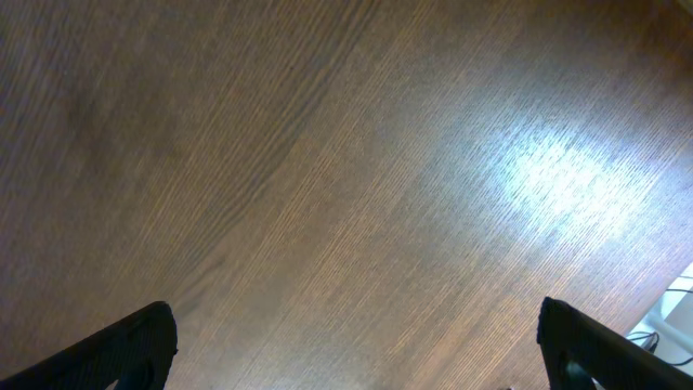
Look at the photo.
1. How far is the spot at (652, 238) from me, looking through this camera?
32.4 cm
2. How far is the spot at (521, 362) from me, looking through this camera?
35.2 cm
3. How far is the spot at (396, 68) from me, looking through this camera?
27.5 cm
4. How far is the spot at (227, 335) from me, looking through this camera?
32.8 cm
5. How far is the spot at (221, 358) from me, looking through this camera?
33.4 cm
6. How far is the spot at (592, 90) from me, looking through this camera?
28.7 cm
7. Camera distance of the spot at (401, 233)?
31.0 cm
